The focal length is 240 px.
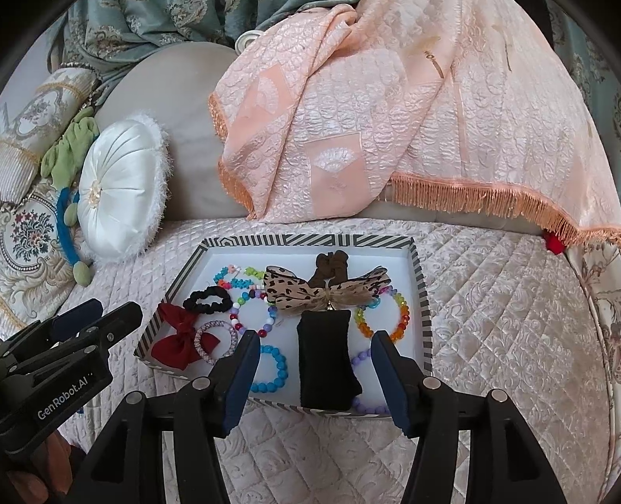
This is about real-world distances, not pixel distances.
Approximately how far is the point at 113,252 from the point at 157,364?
0.36 metres

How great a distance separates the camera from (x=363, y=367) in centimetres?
21.6

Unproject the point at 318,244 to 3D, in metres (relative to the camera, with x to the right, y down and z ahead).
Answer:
(0.011, -0.011, 0.347)

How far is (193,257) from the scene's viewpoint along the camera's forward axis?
35.6 cm

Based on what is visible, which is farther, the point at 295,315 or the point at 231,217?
the point at 231,217

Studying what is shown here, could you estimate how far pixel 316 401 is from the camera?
0.590 feet

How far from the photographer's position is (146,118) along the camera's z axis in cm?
43.2

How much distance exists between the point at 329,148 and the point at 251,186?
0.17m

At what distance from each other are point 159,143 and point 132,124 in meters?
0.12

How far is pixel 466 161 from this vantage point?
0.966 feet

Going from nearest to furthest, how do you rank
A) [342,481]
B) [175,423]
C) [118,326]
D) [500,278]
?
[175,423], [118,326], [342,481], [500,278]

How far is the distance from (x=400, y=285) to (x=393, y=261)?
0.04 metres

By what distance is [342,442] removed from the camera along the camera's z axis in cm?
16.4

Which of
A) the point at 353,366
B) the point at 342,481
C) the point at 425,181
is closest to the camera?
the point at 342,481

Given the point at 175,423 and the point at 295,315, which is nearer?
the point at 175,423

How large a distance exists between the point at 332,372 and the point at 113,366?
33.5 centimetres

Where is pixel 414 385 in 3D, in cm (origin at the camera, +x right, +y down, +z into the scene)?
(3.7, 4.6, 7.0)

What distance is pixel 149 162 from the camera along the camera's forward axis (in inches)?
16.35

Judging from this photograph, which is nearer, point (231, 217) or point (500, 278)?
point (500, 278)

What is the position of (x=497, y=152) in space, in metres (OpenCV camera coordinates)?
(0.284, -0.162, 0.266)

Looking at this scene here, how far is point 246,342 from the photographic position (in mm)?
103

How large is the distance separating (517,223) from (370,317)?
0.37 metres

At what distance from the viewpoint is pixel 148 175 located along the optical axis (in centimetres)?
41.6
